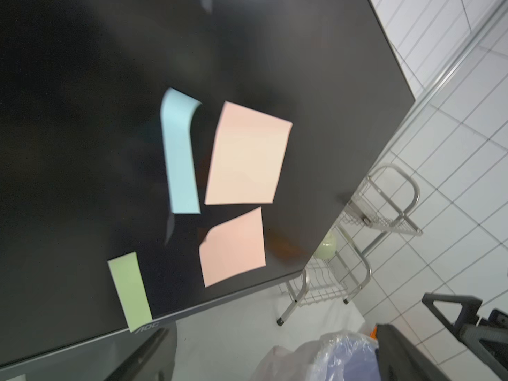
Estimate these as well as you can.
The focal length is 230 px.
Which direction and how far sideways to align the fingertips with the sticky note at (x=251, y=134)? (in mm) Maybe 9 millimetres left.
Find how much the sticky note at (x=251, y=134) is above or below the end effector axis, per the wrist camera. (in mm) A correction of 46 millimetres up.
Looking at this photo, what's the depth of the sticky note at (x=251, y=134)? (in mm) About 199 millimetres from the camera.
